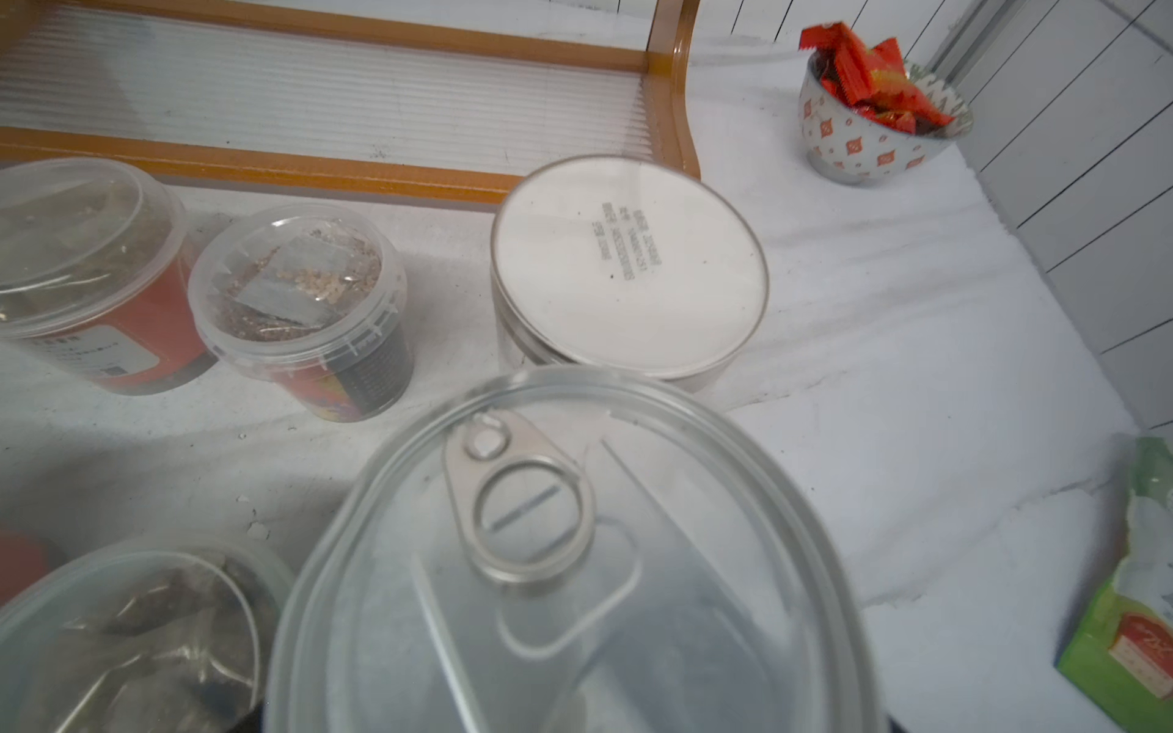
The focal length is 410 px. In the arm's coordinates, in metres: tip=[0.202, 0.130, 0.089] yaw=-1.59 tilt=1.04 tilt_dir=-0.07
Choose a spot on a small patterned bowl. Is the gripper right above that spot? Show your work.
Small patterned bowl: pixel (857, 151)
Going straight down, the gripper lands at: (554, 622)
Offset right in the image ≈ 0.205 m
Offset up in the image ≈ 0.272 m
Image right, in the arm's axes = (cos(yaw), sin(yaw)) = (cos(-1.59), sin(-1.59)) = (-0.019, -1.000)
Image up, in the arm's axes = (-sin(yaw), cos(yaw)) = (1.000, -0.019)
Move = offset right × image right + offset up × image up = 0.205 × (-0.019, -1.000) + 0.272 × (1.000, -0.019) = (0.268, -0.210) m
Goal = tip + move = (0.202, 0.130) + (0.268, -0.210) = (0.470, -0.080) m
Length of the move = √(0.268² + (-0.210)²) = 0.340 m
Lined up (within 0.02 m)? 0.340 ≥ 0.02, so no
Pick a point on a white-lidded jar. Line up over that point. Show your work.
White-lidded jar: pixel (629, 261)
Going straight down, the gripper lands at: (554, 622)
Offset right in the image ≈ 0.014 m
Offset up in the image ≈ 0.084 m
Image right, in the arm's axes = (cos(yaw), sin(yaw)) = (cos(-1.59), sin(-1.59)) = (-0.019, -1.000)
Image up, in the arm's axes = (-sin(yaw), cos(yaw)) = (1.000, -0.019)
Move = offset right × image right + offset up × image up = 0.014 × (-0.019, -1.000) + 0.084 × (1.000, -0.019) = (0.084, -0.016) m
Goal = tip + move = (0.202, 0.130) + (0.084, -0.016) = (0.286, 0.114) m
Length of the move = √(0.084² + (-0.016)²) = 0.086 m
Lined up before the move (within 0.02 m)? 0.086 ≥ 0.02, so no
